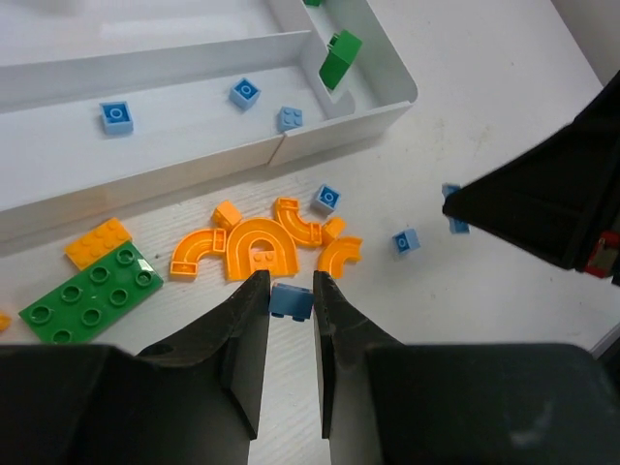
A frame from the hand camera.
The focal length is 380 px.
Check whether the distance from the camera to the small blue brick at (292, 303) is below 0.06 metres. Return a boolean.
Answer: False
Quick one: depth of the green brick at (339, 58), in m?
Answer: 0.294 metres
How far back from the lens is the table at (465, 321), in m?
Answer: 0.308 metres
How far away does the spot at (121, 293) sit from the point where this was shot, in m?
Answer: 0.207 metres
